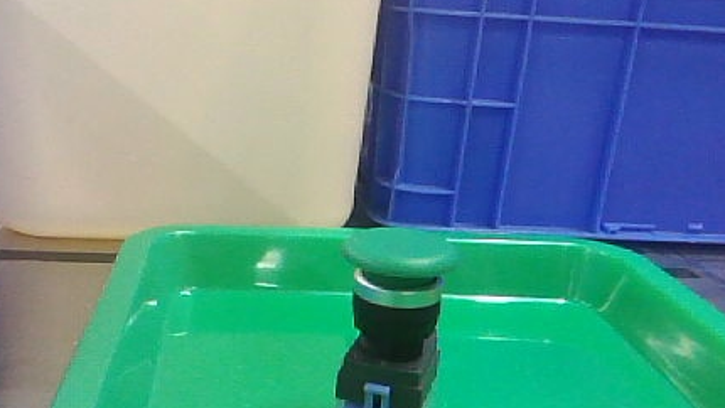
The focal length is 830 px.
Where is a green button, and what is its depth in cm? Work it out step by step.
Location: (385, 253)
Edge pixels: (344, 253), (456, 253)
Apparent size = 456 − 344 = 112 px
Real size ≈ 3.5 cm
Distance = focal length × real size ÷ apparent size = 830 × 3.5 ÷ 112 = 25.9 cm
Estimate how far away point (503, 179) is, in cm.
51.1
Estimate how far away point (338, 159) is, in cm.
48.6
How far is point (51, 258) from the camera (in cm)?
44.9
